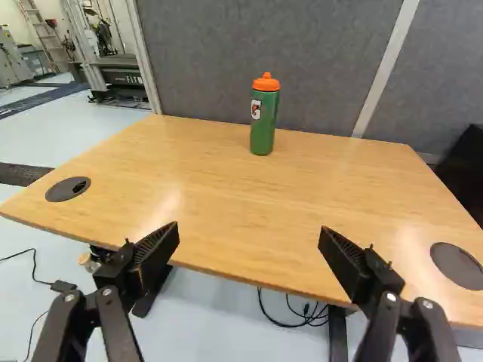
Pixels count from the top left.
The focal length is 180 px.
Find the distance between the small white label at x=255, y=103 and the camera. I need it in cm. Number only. 47.0
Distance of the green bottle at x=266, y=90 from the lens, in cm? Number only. 44.3
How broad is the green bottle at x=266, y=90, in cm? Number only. 6.8
